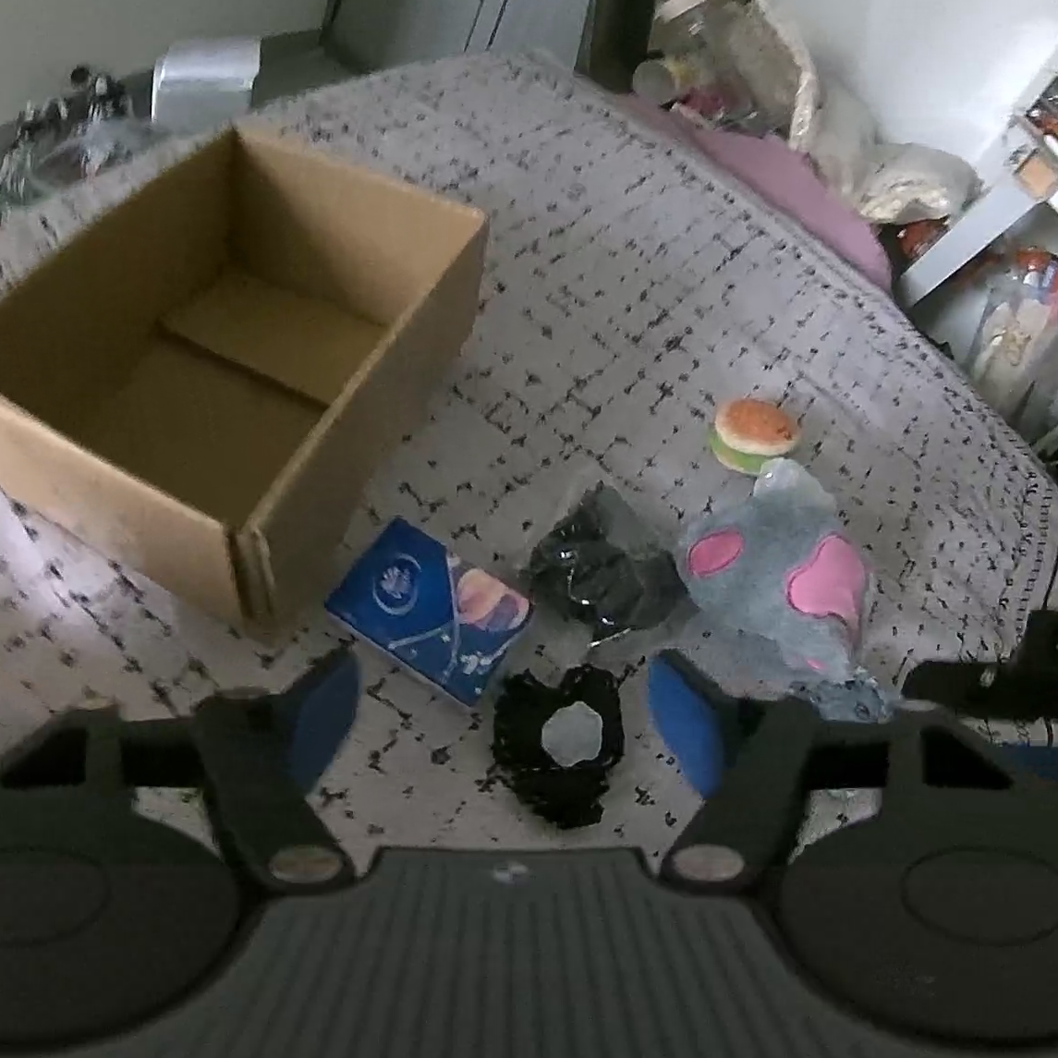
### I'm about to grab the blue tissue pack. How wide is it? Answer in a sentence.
The real width of the blue tissue pack is roughly 4.5 centimetres.

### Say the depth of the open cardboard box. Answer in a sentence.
From the lens, the open cardboard box is about 32.0 centimetres away.

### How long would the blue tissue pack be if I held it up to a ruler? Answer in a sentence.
The span of the blue tissue pack along its longest direction is 6.8 centimetres.

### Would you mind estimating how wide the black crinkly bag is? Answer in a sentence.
A gripper closing on the black crinkly bag needs an opening of about 6.2 centimetres.

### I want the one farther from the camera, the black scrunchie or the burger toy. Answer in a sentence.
Comparing the burger toy and the black scrunchie, the more distant object is the burger toy.

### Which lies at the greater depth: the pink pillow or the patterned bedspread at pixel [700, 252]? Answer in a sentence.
Between the pink pillow and the patterned bedspread, the one lying at greater depth is the pink pillow.

